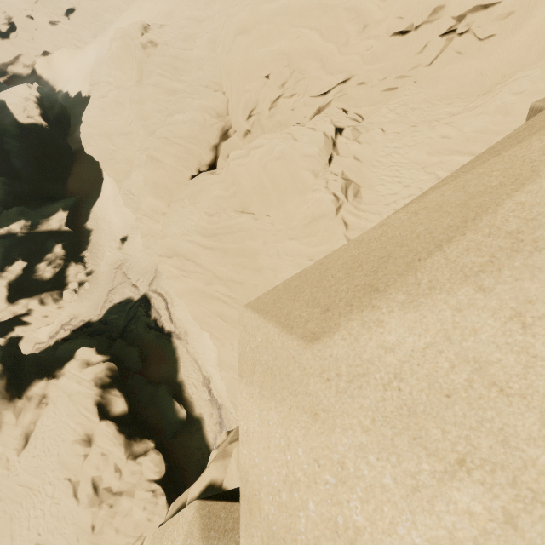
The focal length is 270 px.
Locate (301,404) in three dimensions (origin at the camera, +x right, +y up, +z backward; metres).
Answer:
(0.06, -0.27, -0.55)

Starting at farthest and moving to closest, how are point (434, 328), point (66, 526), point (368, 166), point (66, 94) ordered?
point (66, 94) > point (66, 526) > point (368, 166) > point (434, 328)

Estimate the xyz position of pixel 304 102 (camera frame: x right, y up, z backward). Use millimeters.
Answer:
(2071, 11017, -17672)

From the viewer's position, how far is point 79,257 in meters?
40.5

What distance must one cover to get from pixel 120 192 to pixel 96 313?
1923 cm

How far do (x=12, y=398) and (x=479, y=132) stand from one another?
35.9 metres

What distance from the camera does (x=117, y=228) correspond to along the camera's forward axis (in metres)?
41.6

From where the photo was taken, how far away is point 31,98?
44938mm

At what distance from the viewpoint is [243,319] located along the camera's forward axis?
41.4 inches

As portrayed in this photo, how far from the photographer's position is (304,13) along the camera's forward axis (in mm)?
14922

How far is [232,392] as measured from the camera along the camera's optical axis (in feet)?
65.6

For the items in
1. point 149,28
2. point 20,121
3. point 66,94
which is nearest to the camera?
point 149,28

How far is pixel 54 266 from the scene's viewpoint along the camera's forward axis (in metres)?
37.4

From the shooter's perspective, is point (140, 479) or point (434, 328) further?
point (140, 479)

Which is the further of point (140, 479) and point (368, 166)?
point (140, 479)

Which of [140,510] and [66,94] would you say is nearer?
[140,510]

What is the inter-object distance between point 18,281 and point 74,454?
84.5 ft

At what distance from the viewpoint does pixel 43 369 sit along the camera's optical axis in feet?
80.5

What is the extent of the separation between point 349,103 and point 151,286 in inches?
1127

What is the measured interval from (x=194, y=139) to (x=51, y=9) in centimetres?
7606

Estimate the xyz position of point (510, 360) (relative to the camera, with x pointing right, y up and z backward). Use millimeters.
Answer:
(315, -117, -361)

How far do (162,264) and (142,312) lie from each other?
12985 mm

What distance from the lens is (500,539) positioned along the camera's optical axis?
28 centimetres
